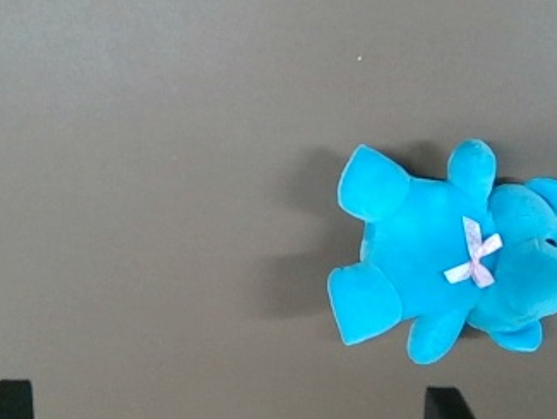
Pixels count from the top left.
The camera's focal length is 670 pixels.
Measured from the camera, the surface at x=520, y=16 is 51.3 centimetres away.
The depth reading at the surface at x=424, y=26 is 51.7 centimetres.
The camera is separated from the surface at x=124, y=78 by 53.2 centimetres.
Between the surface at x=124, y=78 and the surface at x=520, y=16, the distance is 31.8 centimetres.
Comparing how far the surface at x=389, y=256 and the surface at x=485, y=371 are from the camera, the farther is the surface at x=485, y=371.
